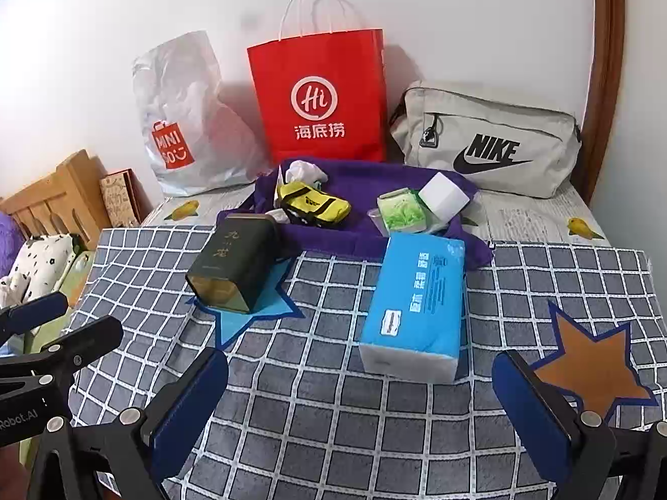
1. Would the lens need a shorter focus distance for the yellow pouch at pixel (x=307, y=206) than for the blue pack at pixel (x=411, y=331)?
no
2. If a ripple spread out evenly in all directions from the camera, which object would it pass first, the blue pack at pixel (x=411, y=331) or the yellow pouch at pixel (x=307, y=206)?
the blue pack
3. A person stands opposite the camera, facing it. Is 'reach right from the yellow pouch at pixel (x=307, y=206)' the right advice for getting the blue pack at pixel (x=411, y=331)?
no
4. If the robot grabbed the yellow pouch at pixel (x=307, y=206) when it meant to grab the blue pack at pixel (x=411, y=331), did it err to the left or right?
left
